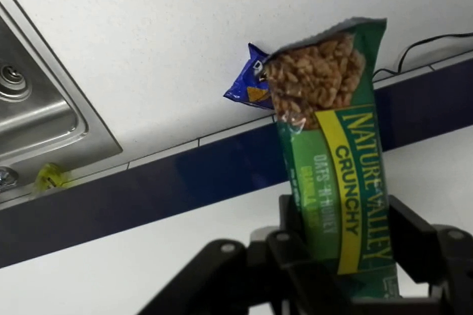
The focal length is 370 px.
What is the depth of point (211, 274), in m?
0.105
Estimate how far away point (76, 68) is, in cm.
81.5
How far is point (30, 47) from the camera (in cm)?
77.5
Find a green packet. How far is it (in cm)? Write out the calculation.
Location: (319, 71)
Edge pixels: (323, 32), (335, 272)
Apparent size = √((335 − 323)² + (272 − 32)²) = 240 px
Physical size ≈ 9.3 cm
Depth = focal length × physical size / apparent size = 370 × 9.3 / 240 = 14.3 cm
